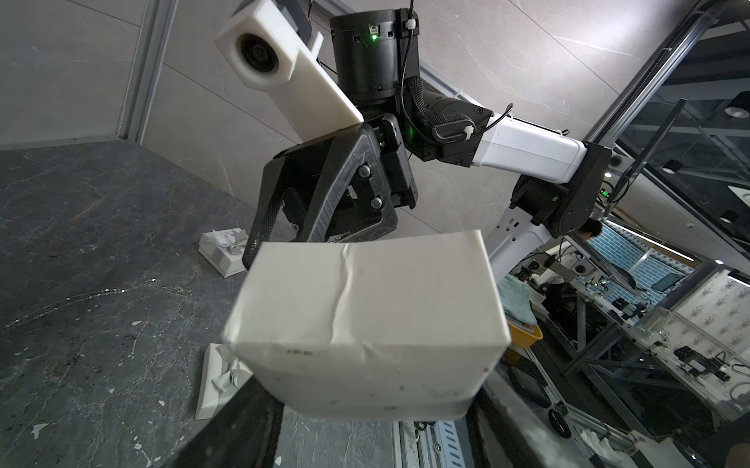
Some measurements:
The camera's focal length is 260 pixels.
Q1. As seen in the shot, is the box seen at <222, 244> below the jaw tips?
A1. no

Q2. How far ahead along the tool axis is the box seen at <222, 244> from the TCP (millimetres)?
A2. 321 mm

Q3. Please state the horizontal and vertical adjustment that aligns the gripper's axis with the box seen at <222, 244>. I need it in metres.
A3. left 0.258 m, down 0.144 m

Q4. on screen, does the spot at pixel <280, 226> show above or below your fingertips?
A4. above

